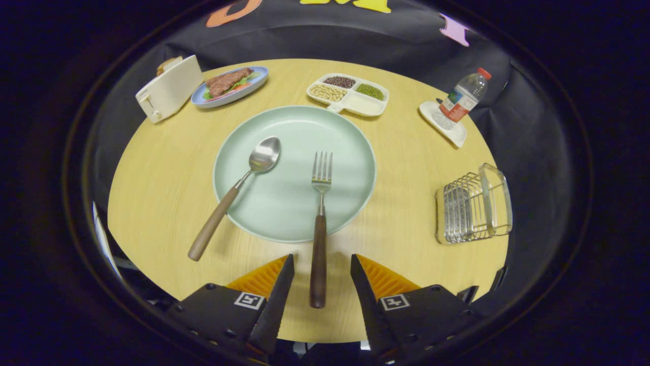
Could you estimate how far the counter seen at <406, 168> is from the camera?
Depth: 23.7 centimeters.
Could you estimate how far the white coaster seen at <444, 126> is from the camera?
Depth: 29.1 centimeters.
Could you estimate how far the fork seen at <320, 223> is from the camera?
Depth: 16.0 centimeters.
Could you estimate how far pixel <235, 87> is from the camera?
Depth: 26.6 centimeters.
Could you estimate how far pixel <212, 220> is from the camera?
Depth: 12.3 centimeters.
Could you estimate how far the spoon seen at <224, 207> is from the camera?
Depth: 14.0 centimeters.
